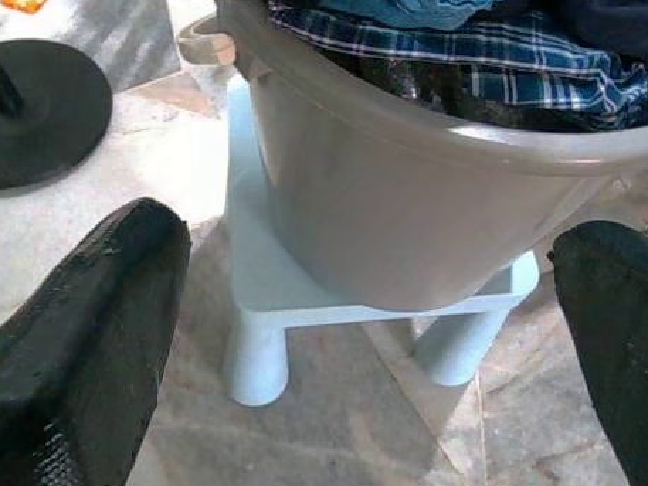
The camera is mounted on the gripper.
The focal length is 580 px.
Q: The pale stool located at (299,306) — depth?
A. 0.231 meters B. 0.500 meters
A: B. 0.500 meters
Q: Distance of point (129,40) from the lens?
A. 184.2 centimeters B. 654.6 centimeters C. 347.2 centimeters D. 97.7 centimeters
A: D. 97.7 centimeters
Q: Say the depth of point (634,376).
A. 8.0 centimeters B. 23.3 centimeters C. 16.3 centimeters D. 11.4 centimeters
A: A. 8.0 centimeters
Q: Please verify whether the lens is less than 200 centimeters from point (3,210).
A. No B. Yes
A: B. Yes
